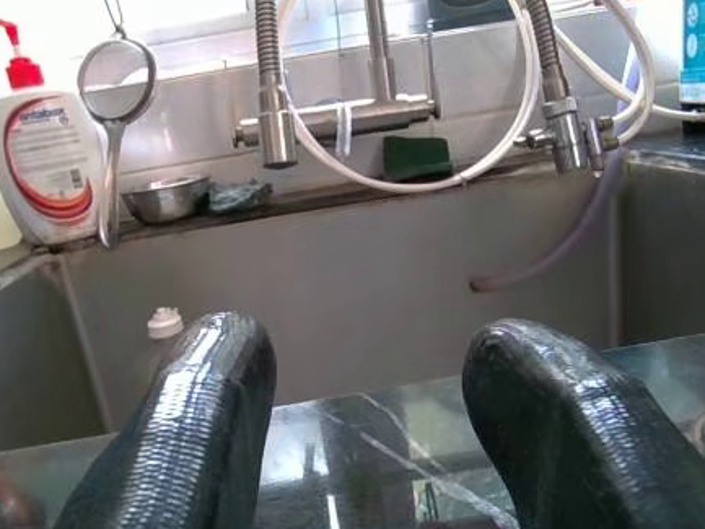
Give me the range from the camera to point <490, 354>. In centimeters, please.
9.3 centimeters.
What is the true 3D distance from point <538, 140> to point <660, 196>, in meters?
0.130 meters.
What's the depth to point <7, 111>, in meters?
0.549 meters.
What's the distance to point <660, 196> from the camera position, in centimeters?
52.9 centimeters.
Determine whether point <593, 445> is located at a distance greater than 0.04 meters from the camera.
Yes.
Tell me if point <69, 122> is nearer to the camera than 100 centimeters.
Yes.
